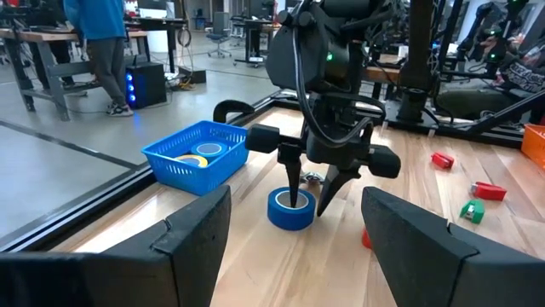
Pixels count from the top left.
Prompt: The spot at (225,59) is how far from the camera? Report lengths in cm.
Response: 456.7 centimetres

Prompt: Could you check which is nearer to the camera, the spot at (217,110) or the spot at (276,270)?
Response: The spot at (276,270)

Prompt: How far is the spot at (470,136) from where the picture was taken? Report lengths in cm.
Response: 65.3 centimetres

Prompt: Please tell me the depth of the spot at (222,82) as seen from the camera. Report lengths in cm.
Response: 391.3 centimetres

Prompt: Does the spot at (444,146) appear deeper in the image than the spot at (103,234)? Reply YES or NO.
Response: YES

